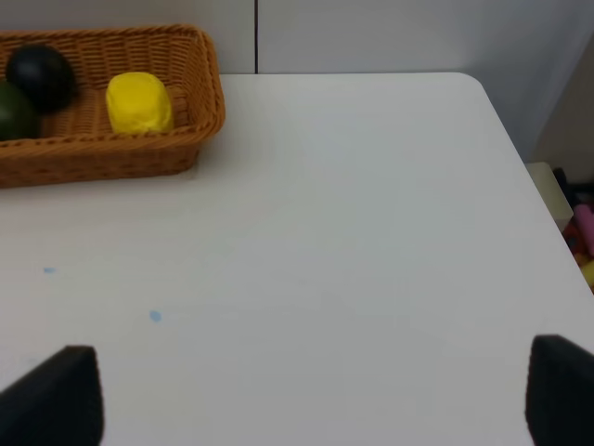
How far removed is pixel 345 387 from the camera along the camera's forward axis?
0.405 m

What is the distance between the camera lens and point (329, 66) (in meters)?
0.684

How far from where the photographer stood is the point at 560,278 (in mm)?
487

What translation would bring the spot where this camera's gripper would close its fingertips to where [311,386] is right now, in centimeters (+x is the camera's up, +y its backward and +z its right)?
(-8.5, -28.6, 0.6)

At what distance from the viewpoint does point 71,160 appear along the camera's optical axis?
0.497 meters

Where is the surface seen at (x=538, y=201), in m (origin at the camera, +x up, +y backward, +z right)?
(0.025, -0.552, 0.238)

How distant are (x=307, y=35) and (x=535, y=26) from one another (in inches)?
10.74

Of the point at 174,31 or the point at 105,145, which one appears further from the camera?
the point at 174,31

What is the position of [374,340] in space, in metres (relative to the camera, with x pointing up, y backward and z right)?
(-0.088, -0.434, 0.061)

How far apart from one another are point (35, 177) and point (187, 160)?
0.446ft

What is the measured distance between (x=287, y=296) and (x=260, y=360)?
0.061 meters

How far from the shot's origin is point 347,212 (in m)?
0.529

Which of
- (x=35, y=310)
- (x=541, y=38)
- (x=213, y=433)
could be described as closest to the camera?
(x=213, y=433)

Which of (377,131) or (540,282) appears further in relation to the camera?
(377,131)

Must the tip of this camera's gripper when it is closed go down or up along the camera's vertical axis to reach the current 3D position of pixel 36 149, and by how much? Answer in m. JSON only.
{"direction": "up", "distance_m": 0.094}

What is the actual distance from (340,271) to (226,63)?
0.321 m

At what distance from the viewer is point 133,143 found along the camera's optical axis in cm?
47.7

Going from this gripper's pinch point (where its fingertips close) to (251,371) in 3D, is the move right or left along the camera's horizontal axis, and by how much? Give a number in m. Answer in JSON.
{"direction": "left", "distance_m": 0.037}

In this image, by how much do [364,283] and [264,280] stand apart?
0.084 meters

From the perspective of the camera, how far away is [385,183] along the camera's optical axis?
1.834 feet

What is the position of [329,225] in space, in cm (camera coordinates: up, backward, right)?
(0.1, -51.5, 3.1)

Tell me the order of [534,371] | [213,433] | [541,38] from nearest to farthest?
[534,371], [213,433], [541,38]

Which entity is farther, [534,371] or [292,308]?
[292,308]

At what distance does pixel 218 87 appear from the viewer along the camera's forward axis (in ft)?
1.774

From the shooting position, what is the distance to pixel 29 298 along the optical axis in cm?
44.5

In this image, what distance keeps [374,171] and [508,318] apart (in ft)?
0.644

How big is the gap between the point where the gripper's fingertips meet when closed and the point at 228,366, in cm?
30.6
